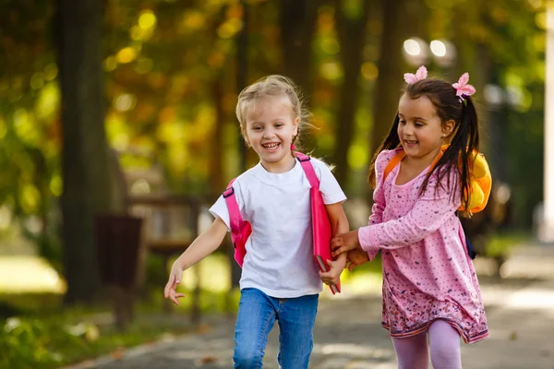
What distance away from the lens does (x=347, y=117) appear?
21688mm

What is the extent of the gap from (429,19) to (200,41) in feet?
14.2

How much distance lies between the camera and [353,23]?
902 inches

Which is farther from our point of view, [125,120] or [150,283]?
[125,120]

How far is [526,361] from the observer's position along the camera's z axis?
27.2 feet

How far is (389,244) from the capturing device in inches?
201

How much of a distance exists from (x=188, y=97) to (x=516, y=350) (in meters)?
19.6

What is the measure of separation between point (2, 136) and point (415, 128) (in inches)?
539

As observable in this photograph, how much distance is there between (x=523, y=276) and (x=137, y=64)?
7.66 metres

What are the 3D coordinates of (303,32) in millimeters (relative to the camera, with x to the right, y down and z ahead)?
(377, -2177, 16703)

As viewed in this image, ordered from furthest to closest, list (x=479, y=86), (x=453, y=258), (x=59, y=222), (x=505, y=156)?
1. (x=505, y=156)
2. (x=479, y=86)
3. (x=59, y=222)
4. (x=453, y=258)

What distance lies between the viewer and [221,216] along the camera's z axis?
5105 millimetres

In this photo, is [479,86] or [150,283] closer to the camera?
[150,283]

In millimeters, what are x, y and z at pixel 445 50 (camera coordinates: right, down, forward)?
(2566, -2046, 17750)

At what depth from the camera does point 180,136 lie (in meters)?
34.0

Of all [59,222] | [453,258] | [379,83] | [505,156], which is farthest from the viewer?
[505,156]

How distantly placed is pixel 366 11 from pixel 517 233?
18369mm

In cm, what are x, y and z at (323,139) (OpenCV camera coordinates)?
(146, -140, 3647)

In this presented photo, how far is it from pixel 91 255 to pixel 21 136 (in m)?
5.22

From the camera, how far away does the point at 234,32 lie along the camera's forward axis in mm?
21078

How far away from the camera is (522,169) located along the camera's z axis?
140ft

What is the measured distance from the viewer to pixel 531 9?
18984 mm

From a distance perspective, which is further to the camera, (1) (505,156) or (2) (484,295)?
(1) (505,156)
